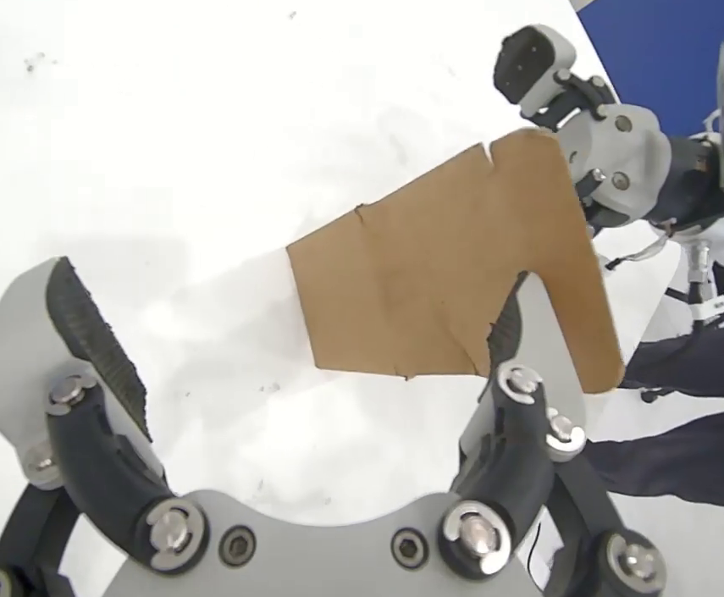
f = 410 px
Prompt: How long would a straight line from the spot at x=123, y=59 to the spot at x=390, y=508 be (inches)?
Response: approximately 12.8 inches

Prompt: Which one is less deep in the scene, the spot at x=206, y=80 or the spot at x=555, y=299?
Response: the spot at x=555, y=299

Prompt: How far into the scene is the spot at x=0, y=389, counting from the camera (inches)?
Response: approximately 2.7 inches

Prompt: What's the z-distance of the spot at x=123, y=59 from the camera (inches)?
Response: approximately 8.1 inches

